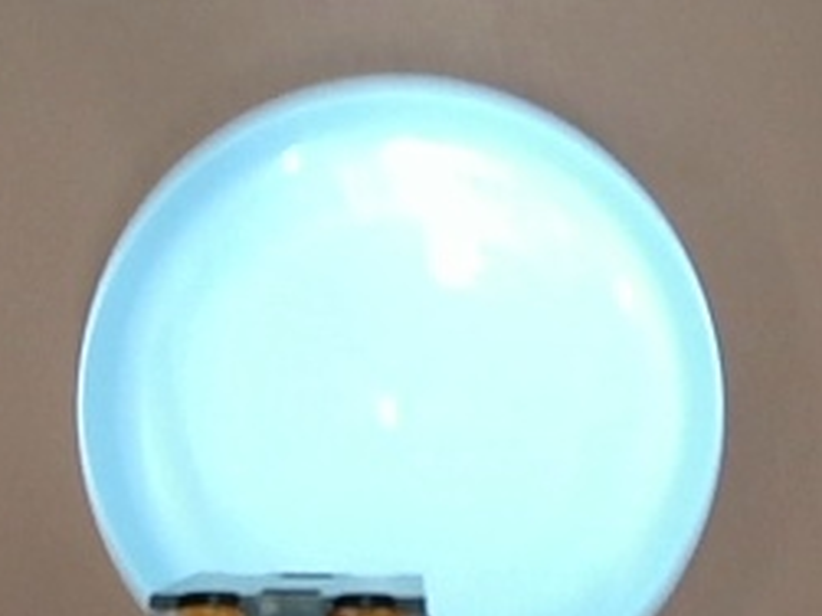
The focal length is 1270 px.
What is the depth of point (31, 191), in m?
0.385
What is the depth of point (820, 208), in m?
0.377
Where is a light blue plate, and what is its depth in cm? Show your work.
Location: (404, 329)
Opposite edges: (117, 251), (705, 517)
Apparent size = sqrt((705 - 117)**2 + (517 - 251)**2) = 645 px
Physical size ~ 18.6 cm
Distance = focal length * physical size / apparent size = 1270 * 18.6 / 645 = 36.6 cm
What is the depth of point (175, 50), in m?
0.382
